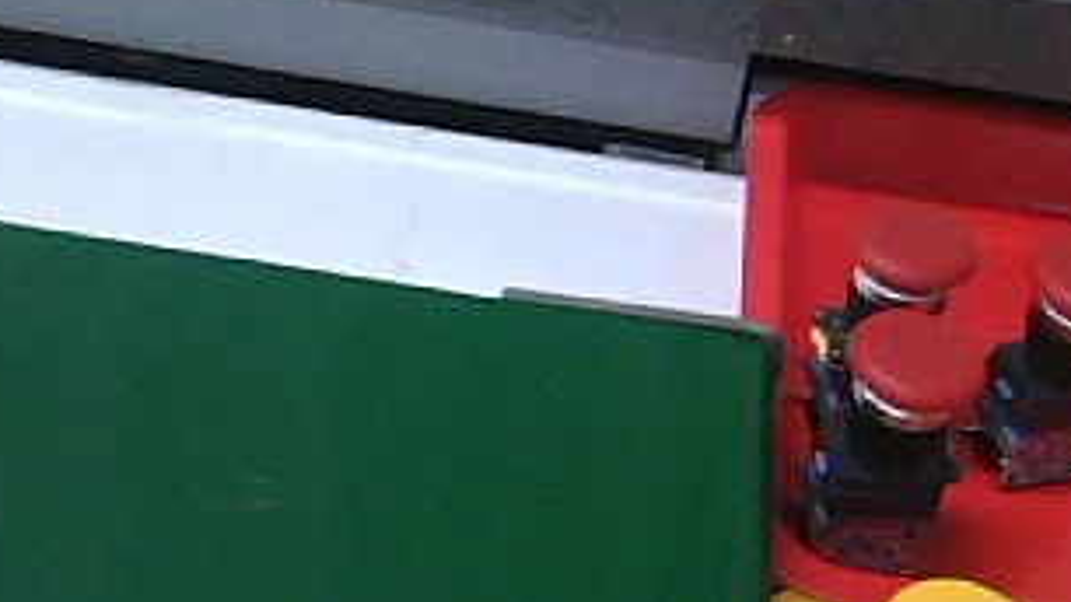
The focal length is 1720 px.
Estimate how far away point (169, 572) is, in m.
0.396
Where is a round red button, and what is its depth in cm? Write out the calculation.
Location: (918, 362)
Edge pixels: (850, 333), (976, 396)
Apparent size = √((976 - 850)² + (396 - 333)²) = 141 px
Actual size ≈ 3.7 cm
Depth = focal length · actual size / apparent size = 1720 · 3.7 / 141 = 45.1 cm
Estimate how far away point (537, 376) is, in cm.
45.5
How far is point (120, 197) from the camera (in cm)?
60.2
